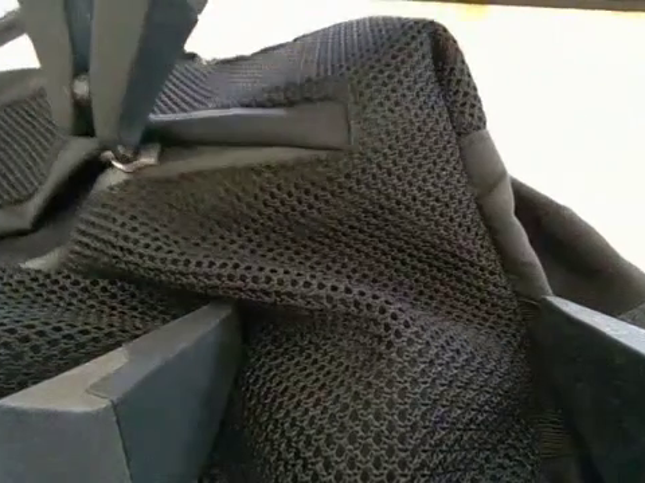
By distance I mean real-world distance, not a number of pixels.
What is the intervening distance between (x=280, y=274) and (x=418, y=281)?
0.100ft

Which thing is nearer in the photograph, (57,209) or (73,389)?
(73,389)

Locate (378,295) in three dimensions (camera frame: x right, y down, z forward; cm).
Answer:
(1.2, 1.1, 8.9)

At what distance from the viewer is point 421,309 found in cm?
9.2

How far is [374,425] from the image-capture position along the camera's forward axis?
3.11 inches

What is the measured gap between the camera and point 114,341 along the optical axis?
0.295 ft

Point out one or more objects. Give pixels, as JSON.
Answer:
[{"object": "mesh ridge", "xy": [375, 401]}]

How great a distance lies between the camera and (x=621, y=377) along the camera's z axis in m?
0.073

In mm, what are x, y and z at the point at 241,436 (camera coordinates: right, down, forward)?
(-16, 39, 87)

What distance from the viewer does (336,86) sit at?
10.7 cm

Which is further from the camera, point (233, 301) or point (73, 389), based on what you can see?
point (233, 301)

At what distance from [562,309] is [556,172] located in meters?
0.160

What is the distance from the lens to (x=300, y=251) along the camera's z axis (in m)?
0.096

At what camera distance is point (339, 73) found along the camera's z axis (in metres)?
0.108

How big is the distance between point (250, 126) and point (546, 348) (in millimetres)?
87

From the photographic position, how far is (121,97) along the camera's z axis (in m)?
0.103

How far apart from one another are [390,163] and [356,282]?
0.095ft

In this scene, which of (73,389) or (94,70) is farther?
(94,70)
